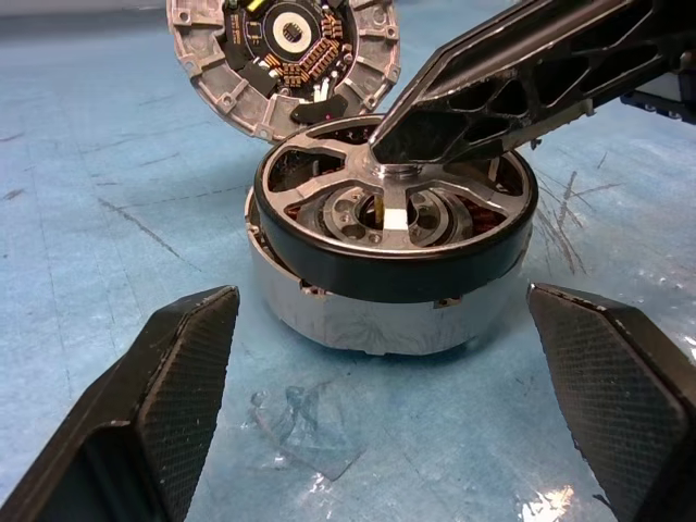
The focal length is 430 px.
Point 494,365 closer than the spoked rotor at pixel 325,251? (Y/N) N
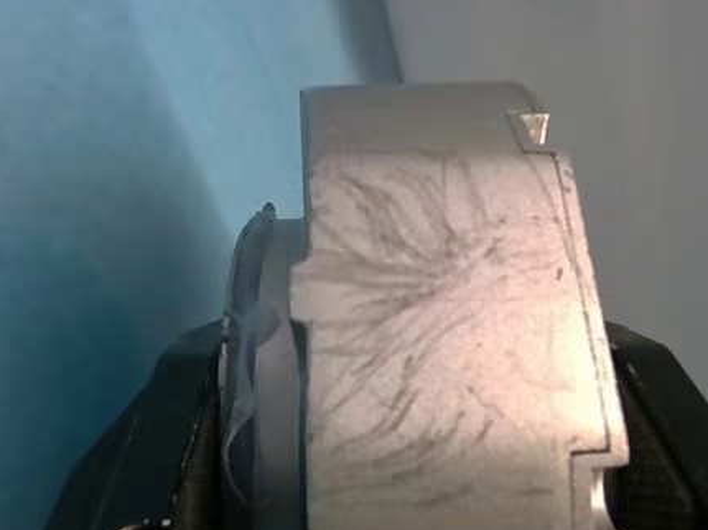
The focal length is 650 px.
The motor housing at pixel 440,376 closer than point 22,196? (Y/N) Y
